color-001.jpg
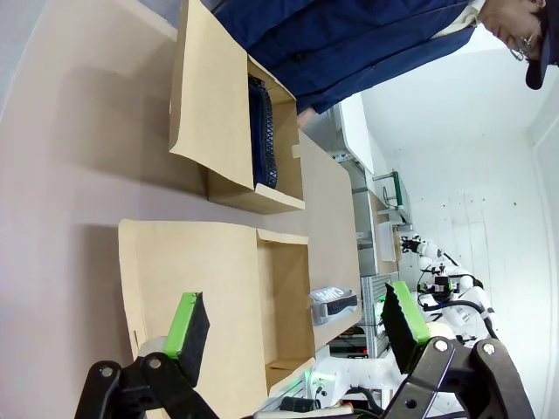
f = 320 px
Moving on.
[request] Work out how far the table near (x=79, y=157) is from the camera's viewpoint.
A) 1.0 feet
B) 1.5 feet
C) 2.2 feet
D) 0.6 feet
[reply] A
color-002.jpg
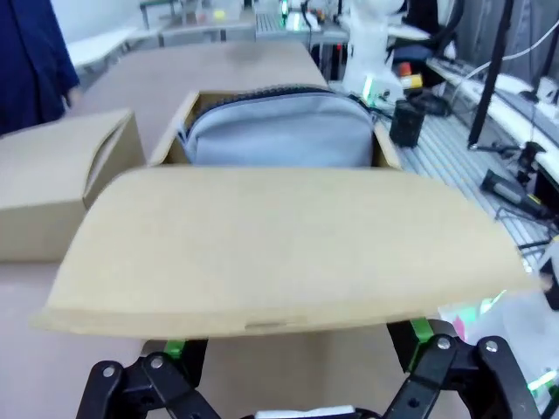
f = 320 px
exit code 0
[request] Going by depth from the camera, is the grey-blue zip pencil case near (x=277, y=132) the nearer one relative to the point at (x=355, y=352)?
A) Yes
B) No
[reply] B
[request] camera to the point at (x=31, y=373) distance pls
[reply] 0.7 feet.
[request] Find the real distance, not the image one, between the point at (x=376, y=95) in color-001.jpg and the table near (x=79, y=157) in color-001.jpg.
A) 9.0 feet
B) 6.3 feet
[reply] A
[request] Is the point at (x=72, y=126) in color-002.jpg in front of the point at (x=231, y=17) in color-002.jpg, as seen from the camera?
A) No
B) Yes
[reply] B
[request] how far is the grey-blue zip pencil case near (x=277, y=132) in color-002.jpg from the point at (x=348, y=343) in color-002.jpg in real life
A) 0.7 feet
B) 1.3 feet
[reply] A
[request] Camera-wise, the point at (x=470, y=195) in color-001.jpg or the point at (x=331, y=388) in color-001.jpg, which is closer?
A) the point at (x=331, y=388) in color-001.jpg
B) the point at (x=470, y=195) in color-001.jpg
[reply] A
